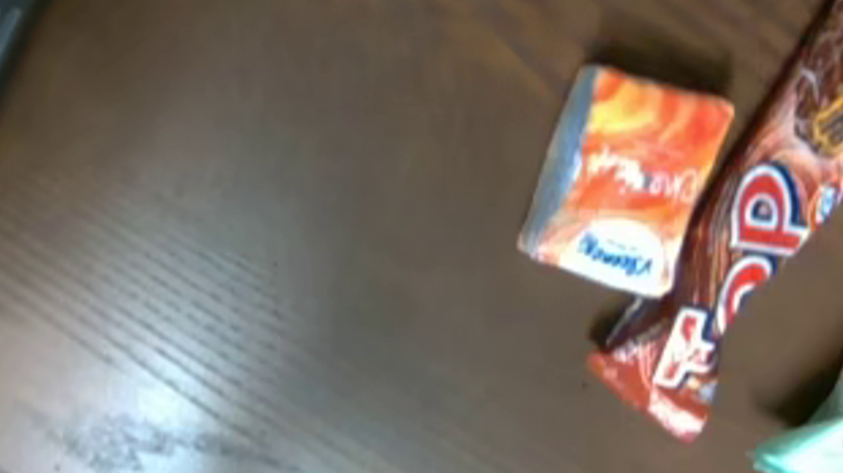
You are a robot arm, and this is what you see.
> Is the gripper opening of 8.9 centimeters too narrow to fit around the orange packet seen at (637, 139)?
(A) No (B) Yes
A
> Does the orange packet seen at (637, 139) have to shift right or left so it's in the horizontal middle of the photo?
(A) left (B) right
A
